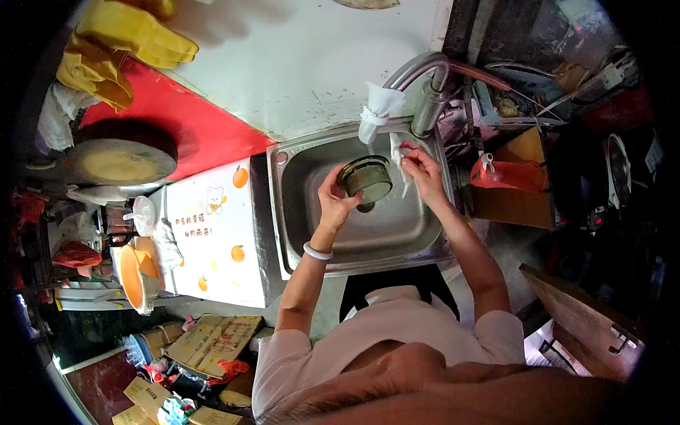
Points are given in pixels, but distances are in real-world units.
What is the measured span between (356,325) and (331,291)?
104.6 centimetres

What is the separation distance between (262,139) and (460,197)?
1137 millimetres

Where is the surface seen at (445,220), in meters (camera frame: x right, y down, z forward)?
(0.191, 0.015, 0.355)

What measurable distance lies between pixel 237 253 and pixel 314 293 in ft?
1.189

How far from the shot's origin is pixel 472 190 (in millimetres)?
1096

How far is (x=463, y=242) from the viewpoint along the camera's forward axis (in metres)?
0.341

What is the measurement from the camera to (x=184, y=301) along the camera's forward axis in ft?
5.010

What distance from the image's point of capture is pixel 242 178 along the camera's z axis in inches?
25.13

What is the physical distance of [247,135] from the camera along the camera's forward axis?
517mm

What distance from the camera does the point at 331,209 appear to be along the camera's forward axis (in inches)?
15.70

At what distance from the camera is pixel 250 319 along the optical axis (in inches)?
54.43

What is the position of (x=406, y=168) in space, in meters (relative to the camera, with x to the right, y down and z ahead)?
(0.119, -0.077, 0.363)

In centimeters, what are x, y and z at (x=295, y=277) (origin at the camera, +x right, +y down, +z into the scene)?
(-8.5, 12.8, 41.0)

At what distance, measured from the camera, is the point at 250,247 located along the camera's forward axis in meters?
0.633

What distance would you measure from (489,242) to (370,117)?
4.156ft

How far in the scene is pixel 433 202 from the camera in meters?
0.356
